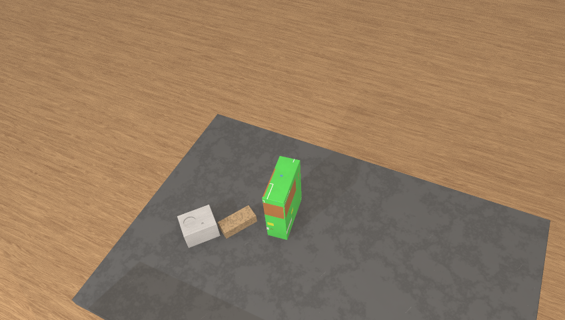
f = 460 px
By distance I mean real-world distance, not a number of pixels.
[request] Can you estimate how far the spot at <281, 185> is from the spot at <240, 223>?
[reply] 17 cm.
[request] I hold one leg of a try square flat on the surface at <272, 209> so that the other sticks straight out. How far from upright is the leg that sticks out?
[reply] 90°.
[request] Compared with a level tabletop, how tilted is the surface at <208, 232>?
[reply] 90°.
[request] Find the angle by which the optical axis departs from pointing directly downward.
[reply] 40°.
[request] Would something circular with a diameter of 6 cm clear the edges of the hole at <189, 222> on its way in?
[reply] Nope.
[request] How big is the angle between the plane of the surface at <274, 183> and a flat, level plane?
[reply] 0°.
